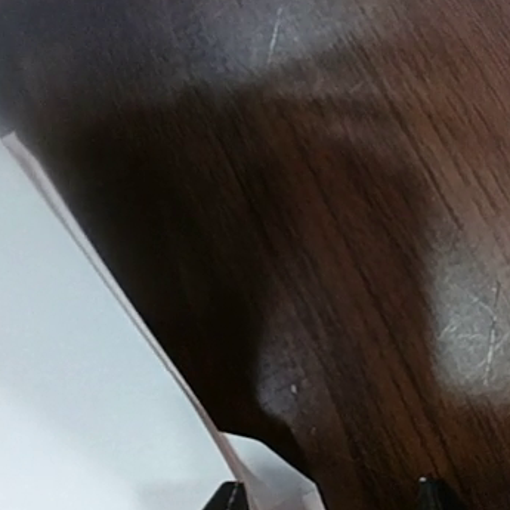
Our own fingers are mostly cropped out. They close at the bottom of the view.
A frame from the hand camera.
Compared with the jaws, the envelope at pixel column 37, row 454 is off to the left.
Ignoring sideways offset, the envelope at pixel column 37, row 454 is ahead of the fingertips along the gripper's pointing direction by 9 mm.
